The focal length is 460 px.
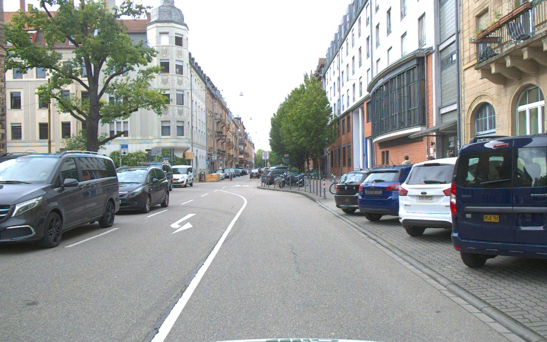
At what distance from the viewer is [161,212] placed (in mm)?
16095

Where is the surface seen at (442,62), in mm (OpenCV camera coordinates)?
(8955, -5460, 25015)

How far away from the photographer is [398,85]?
95.2 feet

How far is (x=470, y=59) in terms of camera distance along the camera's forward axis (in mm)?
20596

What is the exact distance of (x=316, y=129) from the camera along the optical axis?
52.4 meters

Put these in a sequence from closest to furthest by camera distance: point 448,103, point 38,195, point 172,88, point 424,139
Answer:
1. point 38,195
2. point 448,103
3. point 424,139
4. point 172,88

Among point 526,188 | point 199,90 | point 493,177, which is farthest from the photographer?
point 199,90

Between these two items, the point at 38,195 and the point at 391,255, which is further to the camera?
the point at 38,195

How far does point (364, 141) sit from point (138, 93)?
24.0 metres

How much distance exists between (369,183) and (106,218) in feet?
22.9

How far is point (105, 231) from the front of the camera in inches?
439

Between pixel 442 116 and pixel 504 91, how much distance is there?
8115 millimetres

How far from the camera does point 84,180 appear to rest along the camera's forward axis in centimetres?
1069

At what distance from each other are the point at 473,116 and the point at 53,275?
18.8m

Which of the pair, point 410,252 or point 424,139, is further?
point 424,139

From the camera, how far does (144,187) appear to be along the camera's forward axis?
16.4 m

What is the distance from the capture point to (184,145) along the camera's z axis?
5734 cm

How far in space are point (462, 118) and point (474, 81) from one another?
1.96 metres

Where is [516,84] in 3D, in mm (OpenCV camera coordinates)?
(8300, -2772, 15972)

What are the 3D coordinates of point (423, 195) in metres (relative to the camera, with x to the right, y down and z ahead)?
(2.83, 0.52, 8.97)

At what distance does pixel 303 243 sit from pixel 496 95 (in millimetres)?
11968

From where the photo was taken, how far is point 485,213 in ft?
19.9

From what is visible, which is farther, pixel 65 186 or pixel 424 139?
pixel 424 139
